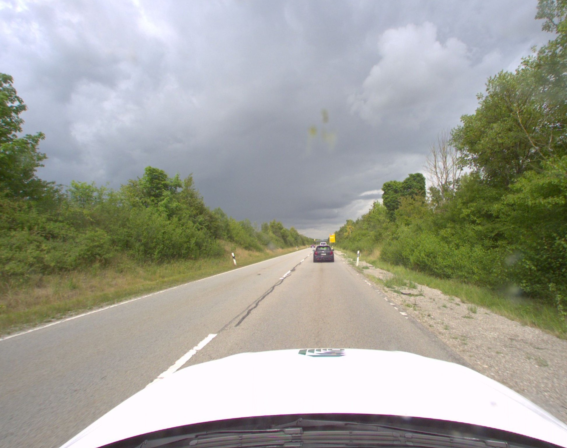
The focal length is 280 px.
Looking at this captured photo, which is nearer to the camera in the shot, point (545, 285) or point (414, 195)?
point (545, 285)

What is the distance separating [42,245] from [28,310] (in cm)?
312

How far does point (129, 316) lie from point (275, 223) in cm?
7033

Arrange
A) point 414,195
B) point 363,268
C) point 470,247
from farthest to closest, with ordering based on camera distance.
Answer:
point 414,195, point 363,268, point 470,247

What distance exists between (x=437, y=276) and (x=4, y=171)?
19.9m

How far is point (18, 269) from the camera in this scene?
33.7ft

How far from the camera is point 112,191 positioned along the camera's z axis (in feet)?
63.0

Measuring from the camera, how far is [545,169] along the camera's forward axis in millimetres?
6147

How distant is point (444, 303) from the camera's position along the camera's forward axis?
644 centimetres

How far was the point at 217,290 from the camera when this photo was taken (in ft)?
32.6

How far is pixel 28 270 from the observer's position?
1065cm

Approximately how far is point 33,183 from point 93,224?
10.8 feet

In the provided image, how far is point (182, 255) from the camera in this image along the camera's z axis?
21.4 m

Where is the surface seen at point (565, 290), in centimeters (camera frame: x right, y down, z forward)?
(630, 145, 550)

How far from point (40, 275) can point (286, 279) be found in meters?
8.69

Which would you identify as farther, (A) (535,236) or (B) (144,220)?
(B) (144,220)

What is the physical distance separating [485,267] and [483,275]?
3.18 feet

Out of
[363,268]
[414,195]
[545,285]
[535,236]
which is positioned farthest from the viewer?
[414,195]

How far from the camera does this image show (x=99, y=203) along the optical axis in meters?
18.7

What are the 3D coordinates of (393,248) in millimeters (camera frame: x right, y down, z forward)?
(7359, 1654, 17994)

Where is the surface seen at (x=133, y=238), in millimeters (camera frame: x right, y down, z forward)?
(-8172, 834, 16822)

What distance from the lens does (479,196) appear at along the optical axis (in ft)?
40.8

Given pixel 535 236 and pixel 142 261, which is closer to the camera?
pixel 535 236
